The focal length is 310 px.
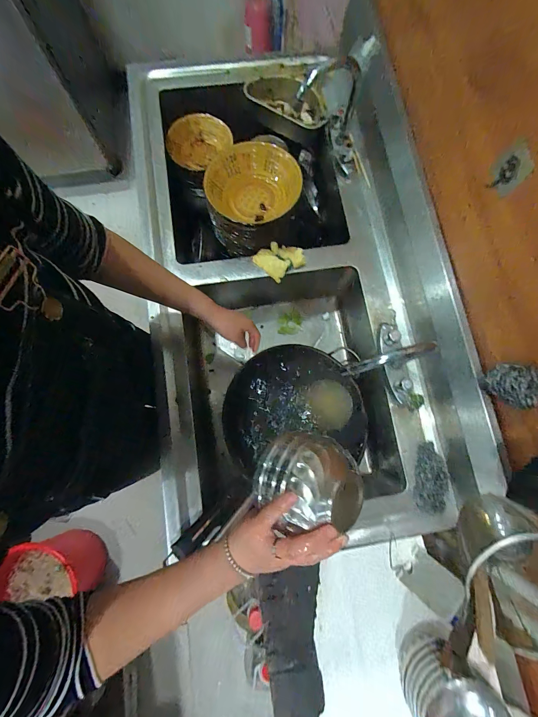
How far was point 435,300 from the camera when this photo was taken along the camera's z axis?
2.249ft

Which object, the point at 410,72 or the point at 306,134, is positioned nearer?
the point at 410,72

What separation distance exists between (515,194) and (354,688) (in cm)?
84.7

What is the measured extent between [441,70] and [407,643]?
1001 mm

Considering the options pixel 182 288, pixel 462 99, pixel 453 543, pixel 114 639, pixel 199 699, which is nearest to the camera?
pixel 114 639

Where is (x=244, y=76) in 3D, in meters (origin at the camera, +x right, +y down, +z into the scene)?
(-0.060, -0.706, 0.770)

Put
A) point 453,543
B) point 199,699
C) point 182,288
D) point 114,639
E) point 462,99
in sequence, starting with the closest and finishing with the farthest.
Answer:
point 114,639
point 182,288
point 462,99
point 453,543
point 199,699

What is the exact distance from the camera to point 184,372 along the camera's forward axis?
63.1cm

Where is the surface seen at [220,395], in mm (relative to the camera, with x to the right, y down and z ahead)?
(-127, 97, 803)

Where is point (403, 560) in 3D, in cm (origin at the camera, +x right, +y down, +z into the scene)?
(24.4, 36.6, 55.7)

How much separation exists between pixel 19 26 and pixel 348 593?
1773 mm

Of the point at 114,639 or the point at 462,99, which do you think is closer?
the point at 114,639

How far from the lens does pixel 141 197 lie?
747mm

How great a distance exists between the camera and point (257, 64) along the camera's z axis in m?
0.76

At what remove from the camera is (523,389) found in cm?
40.3

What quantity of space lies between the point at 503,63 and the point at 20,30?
137.4 cm

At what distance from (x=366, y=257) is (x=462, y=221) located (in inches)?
7.51

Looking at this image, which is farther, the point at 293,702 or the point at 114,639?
the point at 293,702

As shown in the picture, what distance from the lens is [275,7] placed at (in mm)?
1222

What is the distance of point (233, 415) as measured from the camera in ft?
2.40

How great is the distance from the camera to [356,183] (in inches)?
28.36

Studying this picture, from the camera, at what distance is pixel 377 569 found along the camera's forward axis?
56.0cm

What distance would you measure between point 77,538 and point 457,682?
3.958 ft
